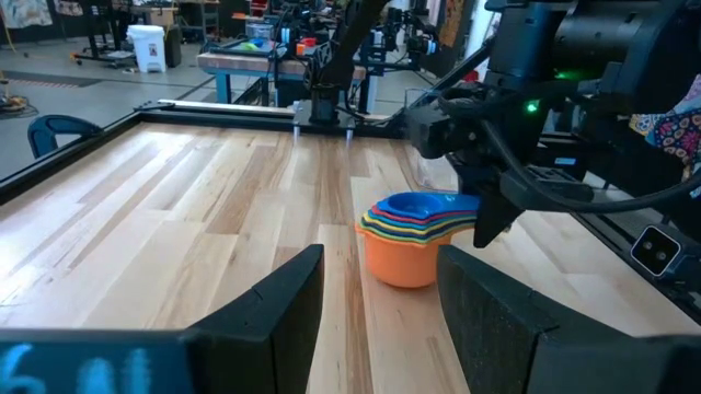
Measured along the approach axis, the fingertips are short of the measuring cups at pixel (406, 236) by 7.1 inches.
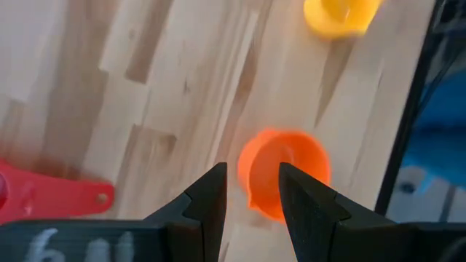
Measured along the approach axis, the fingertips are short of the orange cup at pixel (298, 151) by 5.4 inches.
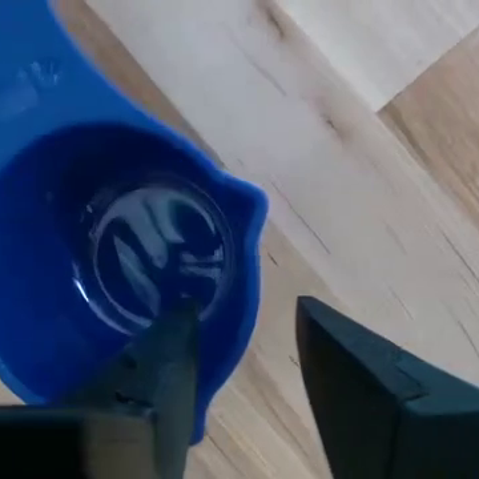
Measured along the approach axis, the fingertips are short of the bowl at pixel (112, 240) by 1.5 inches.
